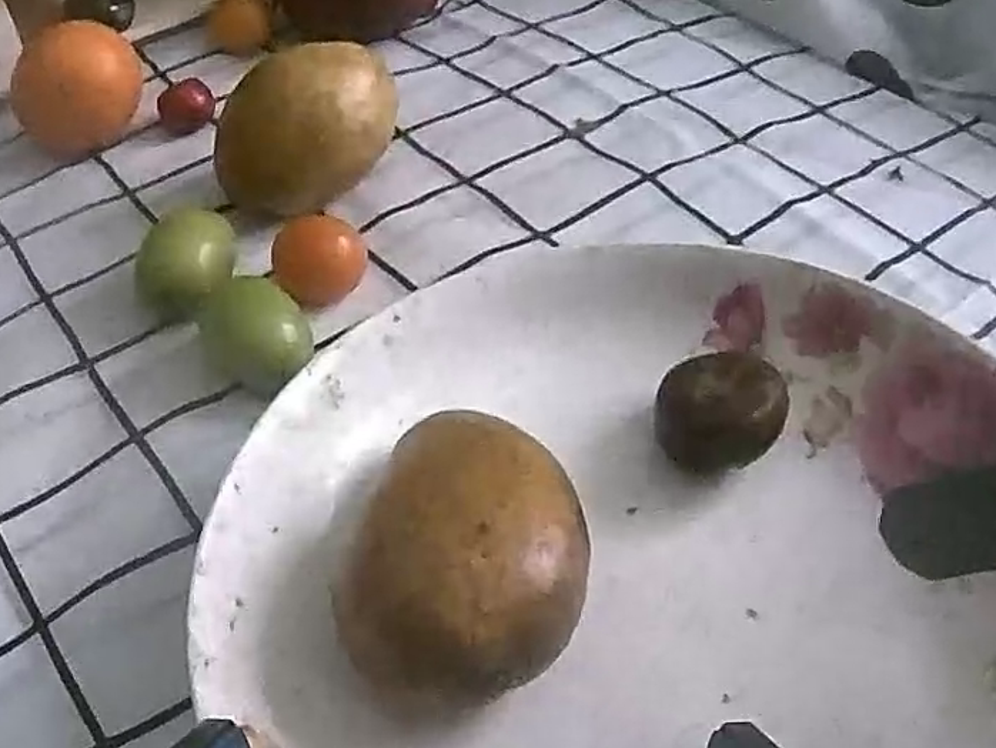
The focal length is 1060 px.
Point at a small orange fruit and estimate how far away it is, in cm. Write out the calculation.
Position in the image: (317, 257)
Endpoints: (283, 226), (353, 291)
Apparent size = sqrt((353 - 283)^2 + (291 - 226)^2) = 96 px
Actual size ≈ 2.9 cm
Distance = focal length * actual size / apparent size = 1060 * 2.9 / 96 = 32.0 cm
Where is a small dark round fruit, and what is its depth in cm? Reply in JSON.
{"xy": [724, 408], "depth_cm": 24.3}
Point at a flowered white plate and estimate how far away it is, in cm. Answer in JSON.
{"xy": [644, 740], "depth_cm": 21.3}
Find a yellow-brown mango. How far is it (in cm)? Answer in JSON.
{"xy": [306, 126], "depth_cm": 31.1}
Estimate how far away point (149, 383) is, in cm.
29.3
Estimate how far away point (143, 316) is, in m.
0.313
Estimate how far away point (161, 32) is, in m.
0.433
